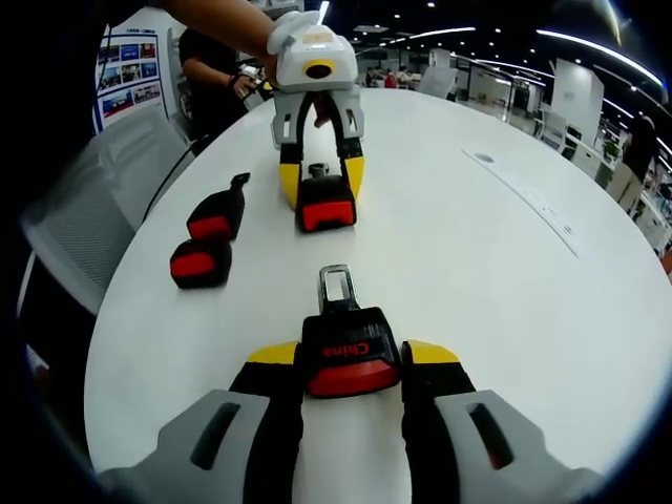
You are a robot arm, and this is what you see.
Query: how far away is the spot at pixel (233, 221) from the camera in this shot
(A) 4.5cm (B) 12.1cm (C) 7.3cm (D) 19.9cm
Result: D
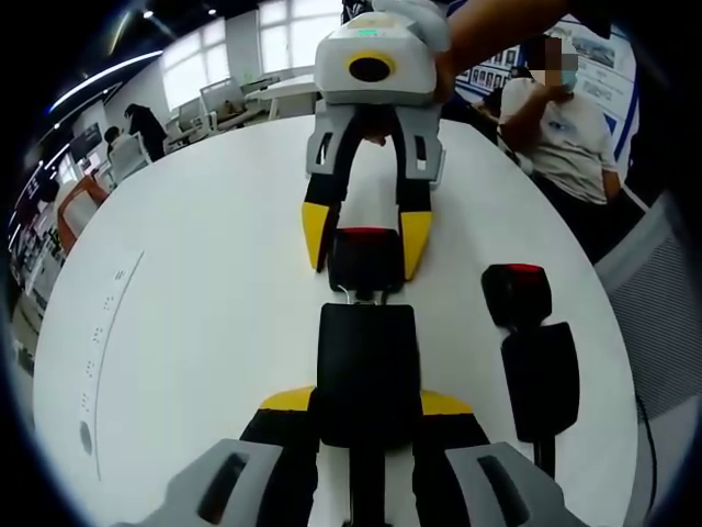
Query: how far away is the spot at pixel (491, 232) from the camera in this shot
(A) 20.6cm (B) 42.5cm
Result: A
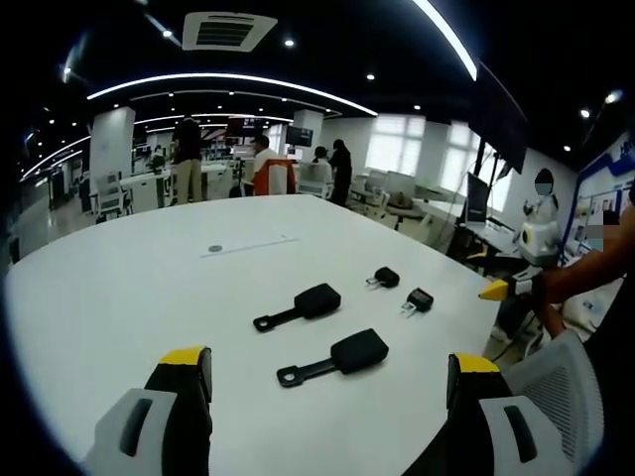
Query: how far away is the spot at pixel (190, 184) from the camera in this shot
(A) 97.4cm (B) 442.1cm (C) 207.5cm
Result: C
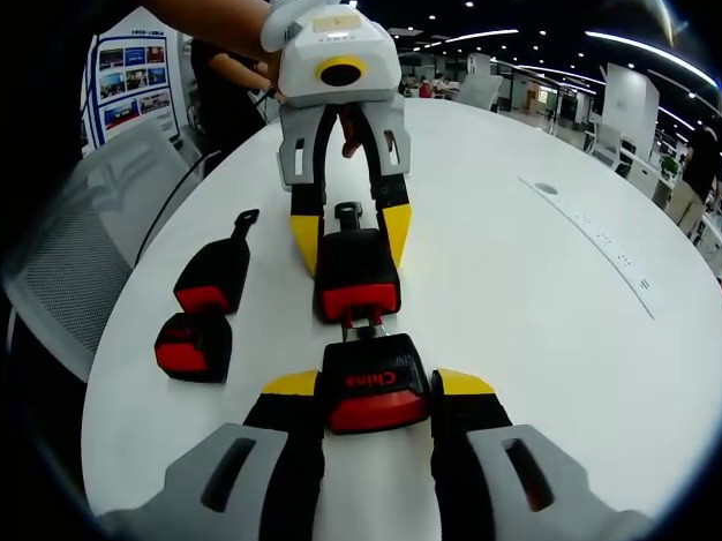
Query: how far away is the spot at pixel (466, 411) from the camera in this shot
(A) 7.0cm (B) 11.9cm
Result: A
